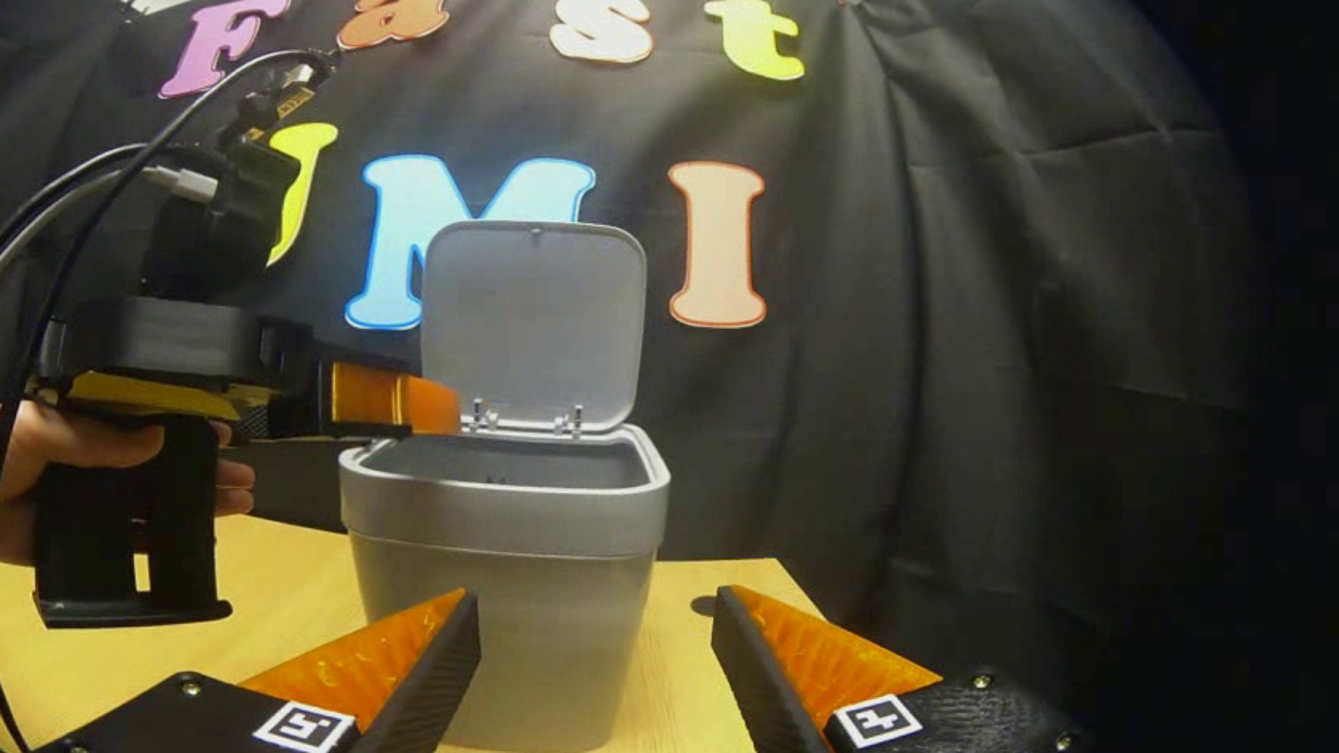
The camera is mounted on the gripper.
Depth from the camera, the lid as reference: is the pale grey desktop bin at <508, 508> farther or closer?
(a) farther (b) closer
b
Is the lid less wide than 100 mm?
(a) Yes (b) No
b
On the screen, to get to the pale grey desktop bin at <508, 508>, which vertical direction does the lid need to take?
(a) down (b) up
a
